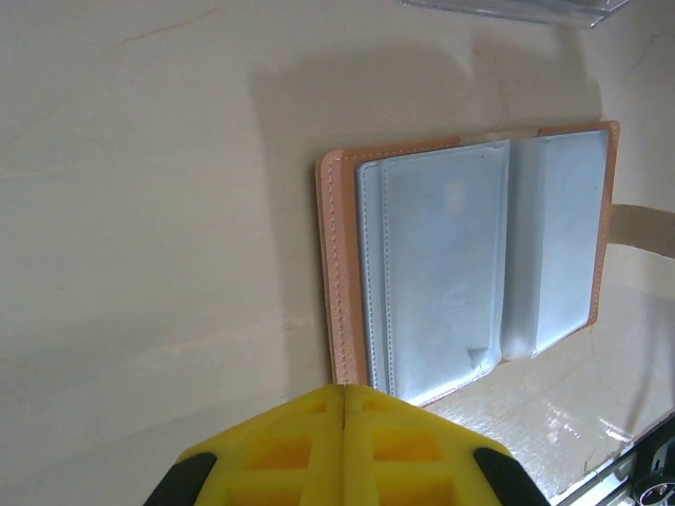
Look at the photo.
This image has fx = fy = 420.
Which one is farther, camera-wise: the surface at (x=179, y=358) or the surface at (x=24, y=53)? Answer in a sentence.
The surface at (x=179, y=358) lies farther out.
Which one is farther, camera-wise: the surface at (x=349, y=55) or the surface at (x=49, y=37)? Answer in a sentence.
The surface at (x=349, y=55) lies farther out.
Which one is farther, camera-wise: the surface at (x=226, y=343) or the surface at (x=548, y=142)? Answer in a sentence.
The surface at (x=548, y=142) lies farther out.
